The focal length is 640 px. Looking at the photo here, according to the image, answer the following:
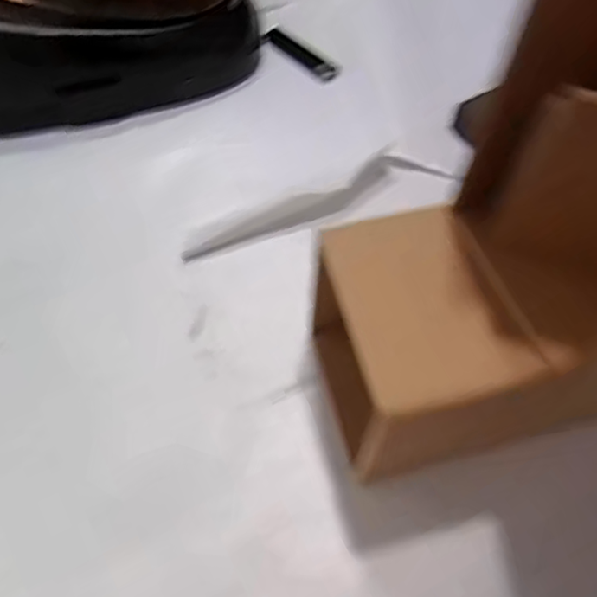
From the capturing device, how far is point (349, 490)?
38.7 cm

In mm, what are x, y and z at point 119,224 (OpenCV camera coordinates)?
(-132, -55, 472)

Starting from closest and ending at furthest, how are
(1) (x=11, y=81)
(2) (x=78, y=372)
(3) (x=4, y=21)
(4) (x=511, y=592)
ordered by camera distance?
1. (4) (x=511, y=592)
2. (2) (x=78, y=372)
3. (3) (x=4, y=21)
4. (1) (x=11, y=81)

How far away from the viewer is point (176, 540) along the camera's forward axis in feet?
1.23

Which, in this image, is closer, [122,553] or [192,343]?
[122,553]

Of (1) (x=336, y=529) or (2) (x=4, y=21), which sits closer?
(1) (x=336, y=529)

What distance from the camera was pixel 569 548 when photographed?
380 mm

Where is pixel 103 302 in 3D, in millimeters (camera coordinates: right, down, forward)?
(-138, 3, 452)

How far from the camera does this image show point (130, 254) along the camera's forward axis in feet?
1.53

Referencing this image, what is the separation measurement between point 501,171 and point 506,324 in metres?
0.07

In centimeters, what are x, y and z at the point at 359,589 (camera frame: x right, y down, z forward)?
(3.4, 16.4, 35.9)

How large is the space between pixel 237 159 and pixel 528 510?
326mm

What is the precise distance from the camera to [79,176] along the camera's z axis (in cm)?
48.6

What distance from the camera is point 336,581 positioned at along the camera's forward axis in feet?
1.19

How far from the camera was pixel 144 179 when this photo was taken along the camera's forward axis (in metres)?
0.48

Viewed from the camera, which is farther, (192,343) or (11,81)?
(11,81)

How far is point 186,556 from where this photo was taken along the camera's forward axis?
14.60 inches

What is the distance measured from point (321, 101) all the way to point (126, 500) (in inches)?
13.96

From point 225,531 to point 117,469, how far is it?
0.08m

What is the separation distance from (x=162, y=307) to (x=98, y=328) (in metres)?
0.05

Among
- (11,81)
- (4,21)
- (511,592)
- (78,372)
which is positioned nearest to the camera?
(511,592)

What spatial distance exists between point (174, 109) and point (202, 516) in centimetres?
33.1

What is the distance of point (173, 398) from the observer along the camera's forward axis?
41.5 centimetres
